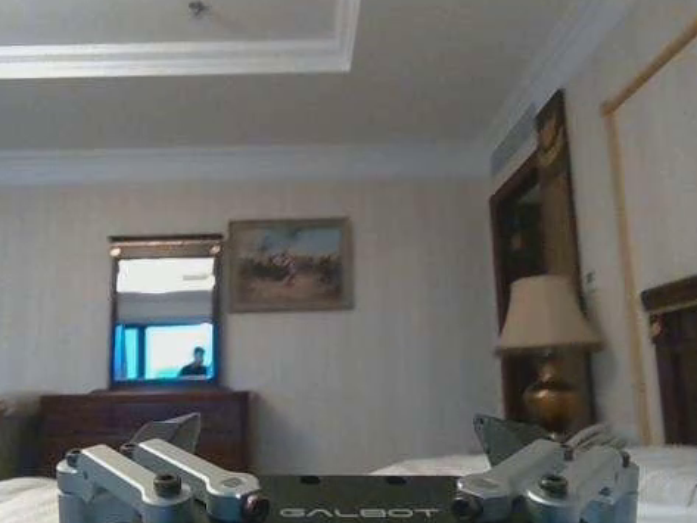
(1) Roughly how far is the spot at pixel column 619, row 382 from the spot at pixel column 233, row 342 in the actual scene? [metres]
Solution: 2.20 m
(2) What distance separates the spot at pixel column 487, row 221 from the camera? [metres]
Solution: 3.91 m
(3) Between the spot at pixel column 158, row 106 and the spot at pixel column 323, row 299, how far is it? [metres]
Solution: 1.51 m
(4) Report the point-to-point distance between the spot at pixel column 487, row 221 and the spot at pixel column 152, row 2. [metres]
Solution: 2.40 m
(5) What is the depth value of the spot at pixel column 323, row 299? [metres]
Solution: 3.69 m
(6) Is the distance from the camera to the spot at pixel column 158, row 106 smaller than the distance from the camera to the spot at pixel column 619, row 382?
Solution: nope
